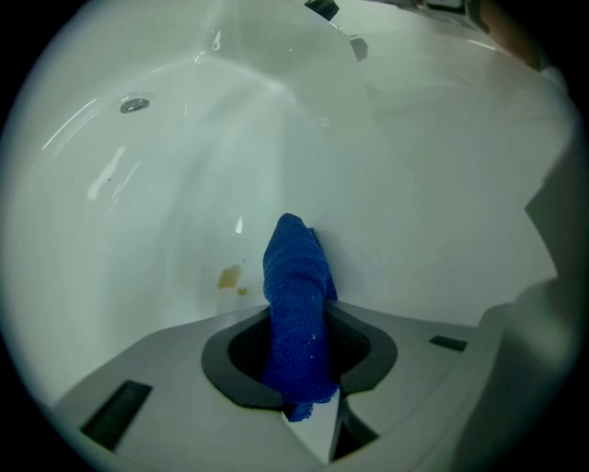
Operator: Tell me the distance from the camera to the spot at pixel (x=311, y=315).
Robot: 72 mm
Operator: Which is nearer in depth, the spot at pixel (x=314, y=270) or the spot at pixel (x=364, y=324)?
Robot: the spot at pixel (x=364, y=324)
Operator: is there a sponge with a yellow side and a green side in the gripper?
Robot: no, there isn't
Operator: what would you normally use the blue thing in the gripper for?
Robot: it's normally used for wiping and cleaning surfaces.
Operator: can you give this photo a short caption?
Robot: gripper holding a blue cloth over a stained white basin
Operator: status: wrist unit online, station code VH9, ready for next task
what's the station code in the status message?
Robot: VH9
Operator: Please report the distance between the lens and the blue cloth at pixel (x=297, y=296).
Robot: 76 mm
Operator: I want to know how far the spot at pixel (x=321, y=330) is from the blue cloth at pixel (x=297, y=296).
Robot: 25 mm
